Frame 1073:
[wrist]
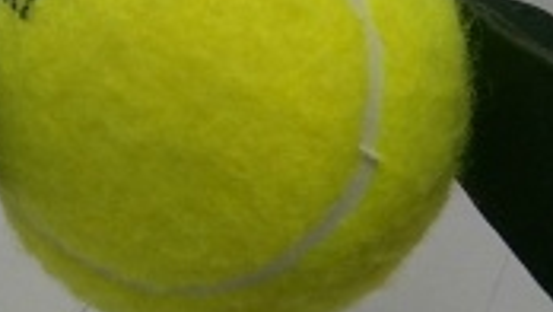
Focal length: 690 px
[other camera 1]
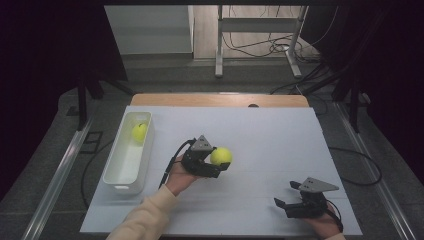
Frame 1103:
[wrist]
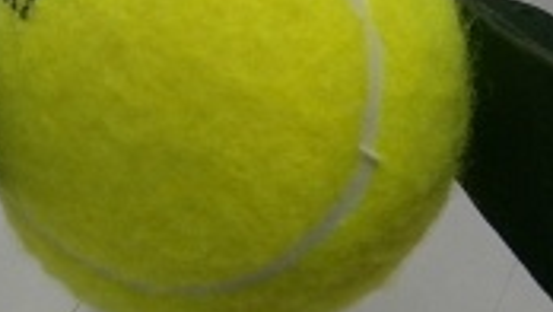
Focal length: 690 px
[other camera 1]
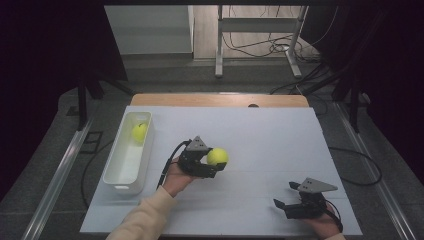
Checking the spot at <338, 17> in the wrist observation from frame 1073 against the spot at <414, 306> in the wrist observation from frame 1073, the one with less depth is the spot at <338, 17> in the wrist observation from frame 1073.
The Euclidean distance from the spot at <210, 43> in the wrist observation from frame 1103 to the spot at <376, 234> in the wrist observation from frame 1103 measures three centimetres.
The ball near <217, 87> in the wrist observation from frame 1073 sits six centimetres from the camera.
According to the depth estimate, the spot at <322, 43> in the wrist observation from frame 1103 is six centimetres from the camera.
